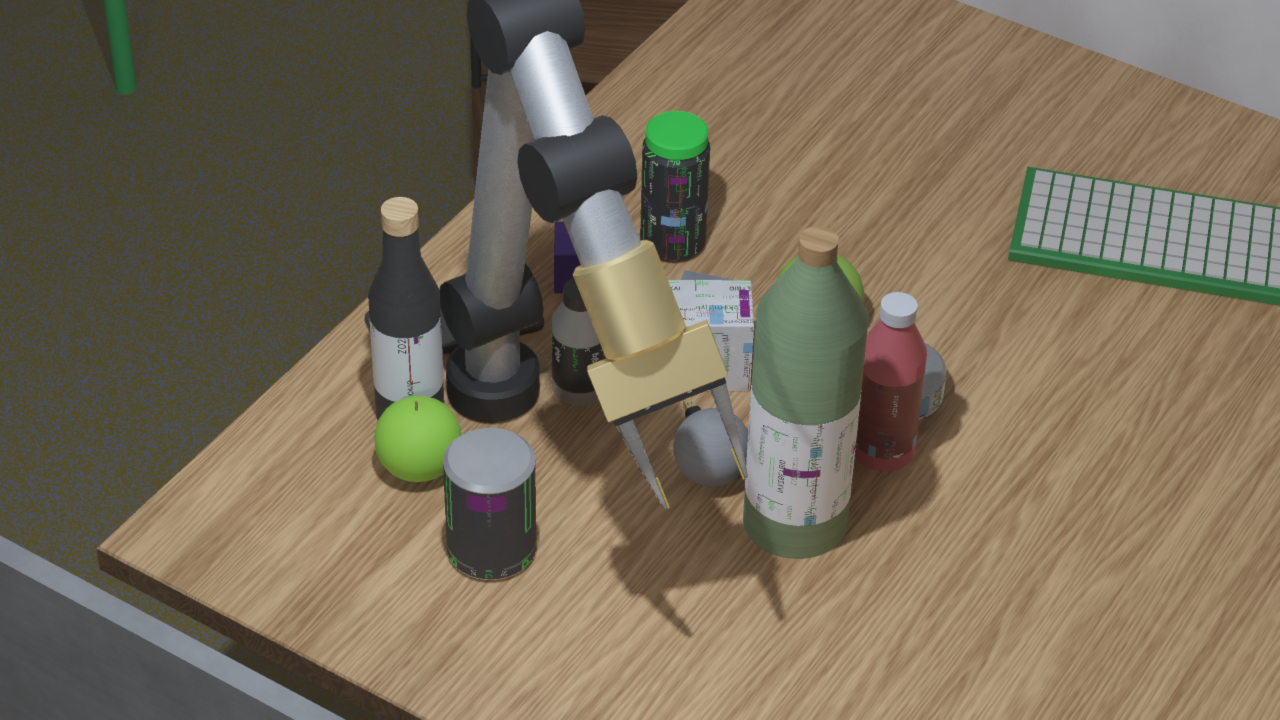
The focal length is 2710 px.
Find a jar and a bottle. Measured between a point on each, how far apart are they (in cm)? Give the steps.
Jar: pixel (675, 184), depth ≈ 245.1 cm
Bottle: pixel (574, 349), depth ≈ 233.2 cm
Offset across the image ≈ 17.4 cm
Depth offset = 245.1 - 233.2 = 11.9 cm
Distance = √(offset across the image² + depth offset²) = √(17.4² + 11.9²) = 21.1 cm
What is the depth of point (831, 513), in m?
2.223
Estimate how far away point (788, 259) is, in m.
2.526
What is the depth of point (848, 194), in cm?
259.8
